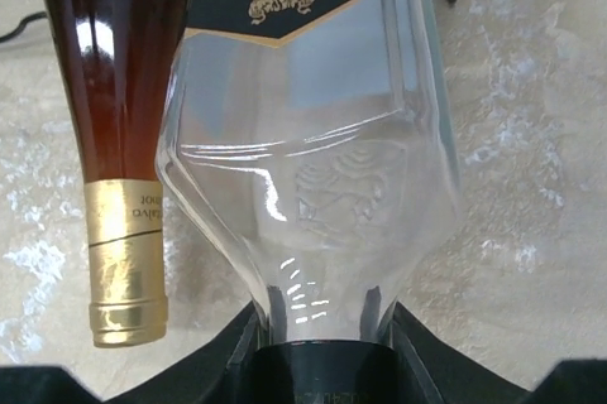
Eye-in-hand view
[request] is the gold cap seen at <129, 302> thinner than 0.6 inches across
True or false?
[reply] false
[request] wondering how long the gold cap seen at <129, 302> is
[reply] 2.4 inches
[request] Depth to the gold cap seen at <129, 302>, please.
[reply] 8.1 inches
